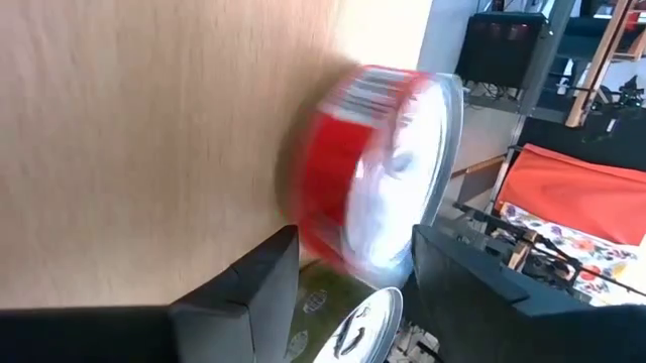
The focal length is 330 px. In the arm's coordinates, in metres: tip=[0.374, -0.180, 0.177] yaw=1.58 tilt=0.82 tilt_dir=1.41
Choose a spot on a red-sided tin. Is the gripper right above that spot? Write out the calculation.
Red-sided tin: pixel (343, 172)
Where the gripper would land: (347, 229)
Gap right in the picture ≈ 0.001 m
Gap up in the picture ≈ 0.020 m
Picture right, in the arm's axes = (cos(yaw), sin(yaw)) = (cos(1.58), sin(1.58)) = (-0.009, 1.000)
Picture up, in the arm's axes = (-sin(yaw), cos(yaw)) = (-1.000, -0.009)
Move = gap right × picture right + gap up × picture up = 0.001 × (-0.009, 1.000) + 0.020 × (-1.000, -0.009) = (-0.020, 0.001) m
Goal = tip + move = (0.374, -0.180) + (-0.020, 0.001) = (0.354, -0.179) m
Distance to move = √((-0.020)² + 0.001²) = 0.02002 m
Lined up (within 0.02 m)? 0.02002 ≥ 0.02, so no
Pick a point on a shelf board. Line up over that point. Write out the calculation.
Shelf board: pixel (151, 120)
Where the gripper would land: (347, 229)
Gap right in the picture ≈ -0.043 m
Gap up in the picture ≈ 0.040 m
Picture right, in the arm's axes = (cos(yaw), sin(yaw)) = (cos(1.58), sin(1.58)) = (-0.009, 1.000)
Picture up, in the arm's axes = (-sin(yaw), cos(yaw)) = (-1.000, -0.009)
Move = gap right × picture right + gap up × picture up = -0.043 × (-0.009, 1.000) + 0.040 × (-1.000, -0.009) = (-0.040, -0.043) m
Goal = tip + move = (0.374, -0.180) + (-0.040, -0.043) = (0.334, -0.223) m
Distance to move = √((-0.040)² + (-0.043)²) = 0.059 m
Already lined up (within 0.02 m)? 0.059 ≥ 0.02, so no
